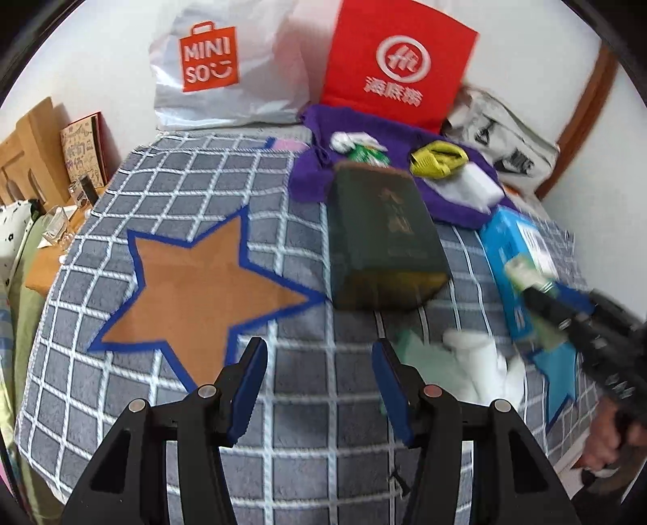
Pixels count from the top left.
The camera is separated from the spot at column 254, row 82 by 241 mm.
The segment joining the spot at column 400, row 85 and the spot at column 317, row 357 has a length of 416 mm.
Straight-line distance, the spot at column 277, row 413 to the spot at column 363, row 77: 448 mm.
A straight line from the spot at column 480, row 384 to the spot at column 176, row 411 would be 196 mm long.
